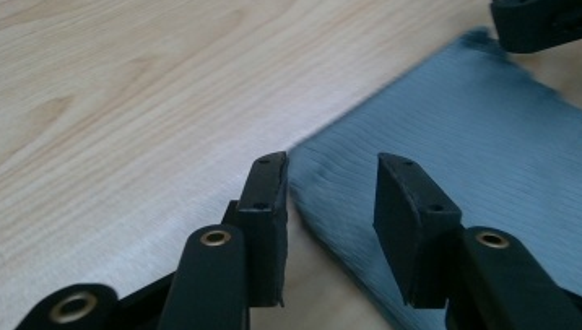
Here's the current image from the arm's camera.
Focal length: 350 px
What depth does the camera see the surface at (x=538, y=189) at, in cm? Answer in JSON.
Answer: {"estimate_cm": 13.0}
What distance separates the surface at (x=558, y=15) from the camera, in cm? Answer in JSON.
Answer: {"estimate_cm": 12.1}
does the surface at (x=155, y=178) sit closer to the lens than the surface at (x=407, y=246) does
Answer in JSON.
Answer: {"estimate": false}
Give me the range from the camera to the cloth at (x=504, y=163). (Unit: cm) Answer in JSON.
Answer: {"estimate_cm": 13.4}
